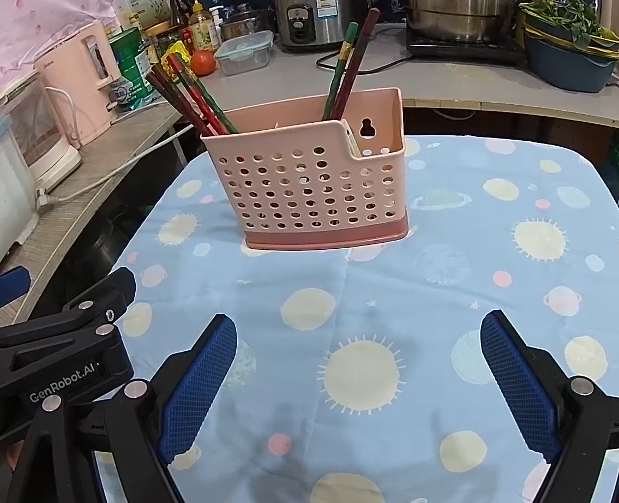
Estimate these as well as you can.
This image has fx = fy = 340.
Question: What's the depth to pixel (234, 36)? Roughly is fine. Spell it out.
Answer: eighty-seven centimetres

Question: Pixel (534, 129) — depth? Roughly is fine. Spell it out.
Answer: fifty-eight centimetres

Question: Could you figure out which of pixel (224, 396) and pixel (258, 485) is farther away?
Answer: pixel (224, 396)

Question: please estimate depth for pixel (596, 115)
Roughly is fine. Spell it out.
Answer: forty centimetres

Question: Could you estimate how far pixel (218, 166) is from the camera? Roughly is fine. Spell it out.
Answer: thirty-one centimetres

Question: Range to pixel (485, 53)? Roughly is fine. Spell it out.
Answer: fifty-six centimetres

